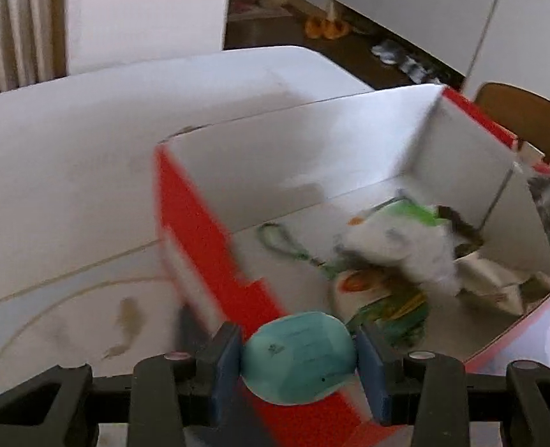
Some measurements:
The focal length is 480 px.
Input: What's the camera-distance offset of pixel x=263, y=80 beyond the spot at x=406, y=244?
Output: Roughly 30.2 cm.
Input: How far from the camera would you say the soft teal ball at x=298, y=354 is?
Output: Roughly 12.4 cm.
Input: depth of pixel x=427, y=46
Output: Roughly 219.5 cm.
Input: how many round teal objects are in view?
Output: just one
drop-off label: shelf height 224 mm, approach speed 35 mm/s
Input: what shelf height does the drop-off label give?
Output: The shelf height is 224 mm.
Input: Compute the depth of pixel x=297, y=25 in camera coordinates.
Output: Roughly 270.7 cm.
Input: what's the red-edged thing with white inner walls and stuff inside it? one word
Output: box
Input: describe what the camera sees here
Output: A black gripper holds a teal ball in front of an open red and white box with a few items inside, on a white table.
